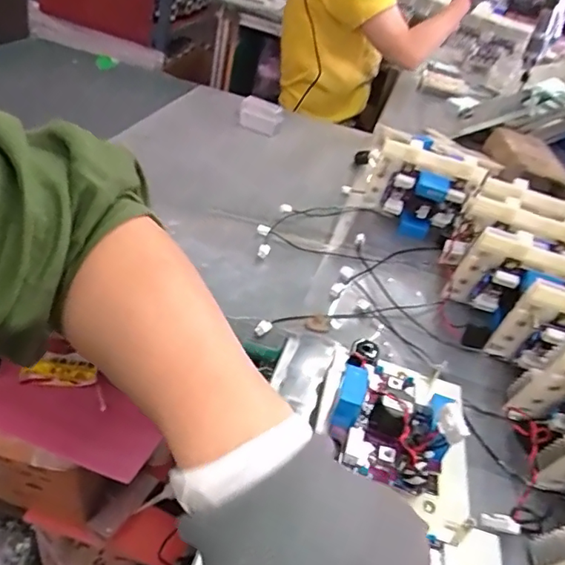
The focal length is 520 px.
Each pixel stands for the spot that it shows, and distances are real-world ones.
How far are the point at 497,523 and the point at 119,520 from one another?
2.484 feet

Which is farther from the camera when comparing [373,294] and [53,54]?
[53,54]

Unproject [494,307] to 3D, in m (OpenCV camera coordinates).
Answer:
(0.225, 0.026, 0.556)

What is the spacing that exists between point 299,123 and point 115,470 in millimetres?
616

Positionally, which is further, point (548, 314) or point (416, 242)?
point (416, 242)

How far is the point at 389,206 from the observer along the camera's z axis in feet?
2.302

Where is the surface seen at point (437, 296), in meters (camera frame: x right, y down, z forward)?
(0.174, 0.016, 0.588)

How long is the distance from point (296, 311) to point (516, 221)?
10.16 inches

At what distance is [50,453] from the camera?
791 millimetres

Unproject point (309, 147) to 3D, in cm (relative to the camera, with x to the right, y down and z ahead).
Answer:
(4.2, -21.1, 81.7)

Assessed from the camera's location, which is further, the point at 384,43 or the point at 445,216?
the point at 384,43

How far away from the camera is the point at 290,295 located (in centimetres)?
54.1

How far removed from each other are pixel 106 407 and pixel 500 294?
2.084 feet

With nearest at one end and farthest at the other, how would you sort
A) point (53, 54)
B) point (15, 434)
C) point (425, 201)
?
point (425, 201) < point (15, 434) < point (53, 54)

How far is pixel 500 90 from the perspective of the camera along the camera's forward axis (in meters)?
1.357

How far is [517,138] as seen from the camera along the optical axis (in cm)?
94.6

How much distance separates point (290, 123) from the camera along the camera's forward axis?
882 millimetres

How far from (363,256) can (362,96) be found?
884 millimetres

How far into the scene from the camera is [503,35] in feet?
5.559

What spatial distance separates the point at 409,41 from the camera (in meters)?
1.156

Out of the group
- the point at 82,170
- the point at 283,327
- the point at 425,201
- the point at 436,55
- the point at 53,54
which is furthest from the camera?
the point at 436,55

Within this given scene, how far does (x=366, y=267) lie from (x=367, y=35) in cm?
83.1

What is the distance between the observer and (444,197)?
639 millimetres
